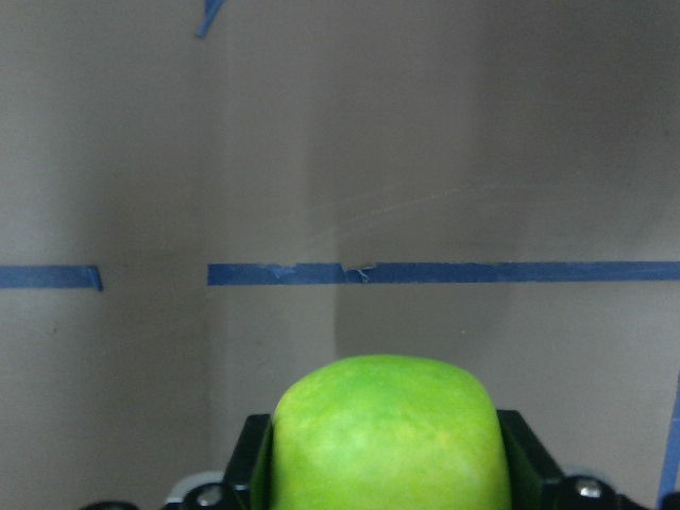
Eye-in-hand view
- If I'm looking through this camera, how far away is the spot at column 134, row 285, in mm? Return JSON.
- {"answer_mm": 215}
- depth of the spot at column 174, row 215
[mm] Return JSON.
- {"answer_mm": 211}
- distance the spot at column 403, row 177 and the spot at column 571, row 259
[mm] Return JSON.
- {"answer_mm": 94}
- Tell me the distance from the camera to the spot at column 393, row 309. [mm] Return JSON.
- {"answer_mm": 233}
- 170 mm: is the spot at column 140, row 494 farther than that from the camera? Return JSON.
- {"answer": true}
- Is it more than 360 mm from the camera to the spot at column 571, row 259? Return JSON.
- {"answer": false}
- Check whether the distance from the camera to the spot at column 478, row 371 exceeds 150 mm. Return JSON.
- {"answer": true}
